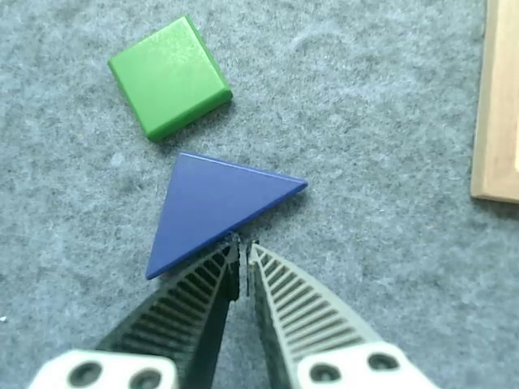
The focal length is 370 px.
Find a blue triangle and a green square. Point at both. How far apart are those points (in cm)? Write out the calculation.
Blue triangle: pixel (212, 207), depth ≈ 12.7 cm
Green square: pixel (169, 74), depth ≈ 13.4 cm
Offset in the image plane ≈ 5.1 cm
Depth offset = 13.4 - 12.7 = 0.7 cm
Straight-line distance = sqrt(offset in the image plane^2 + depth offset^2) = sqrt(5.1^2 + 0.7^2) = 5.1 cm
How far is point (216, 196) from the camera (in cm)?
12.7
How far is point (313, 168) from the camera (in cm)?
13.5
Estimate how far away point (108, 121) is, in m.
0.144
